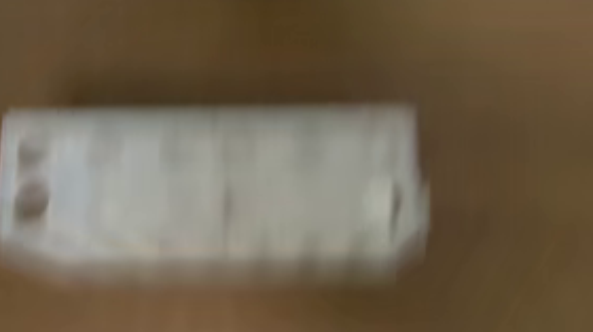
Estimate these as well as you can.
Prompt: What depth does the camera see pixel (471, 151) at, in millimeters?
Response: 384 mm

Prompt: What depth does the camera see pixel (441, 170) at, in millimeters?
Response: 381 mm

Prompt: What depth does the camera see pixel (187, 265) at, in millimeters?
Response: 365 mm

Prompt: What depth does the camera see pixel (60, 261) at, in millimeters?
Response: 362 mm

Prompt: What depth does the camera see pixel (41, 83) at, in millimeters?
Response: 393 mm

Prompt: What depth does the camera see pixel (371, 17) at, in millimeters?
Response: 406 mm

